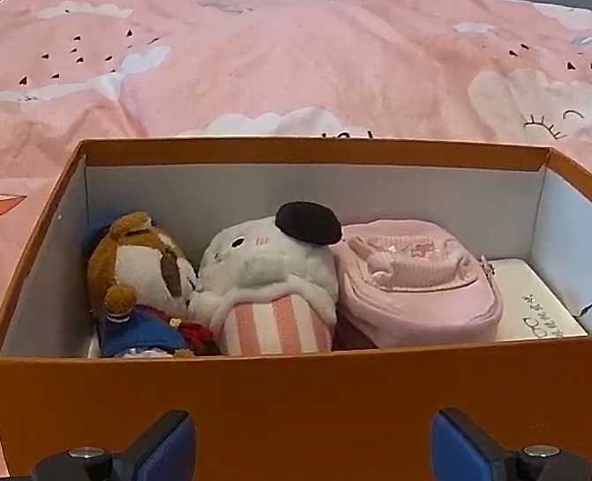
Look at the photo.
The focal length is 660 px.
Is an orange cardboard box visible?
Yes.

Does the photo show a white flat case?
Yes.

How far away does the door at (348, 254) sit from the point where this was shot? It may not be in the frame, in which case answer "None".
None

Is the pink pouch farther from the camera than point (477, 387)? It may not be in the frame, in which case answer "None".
Yes.

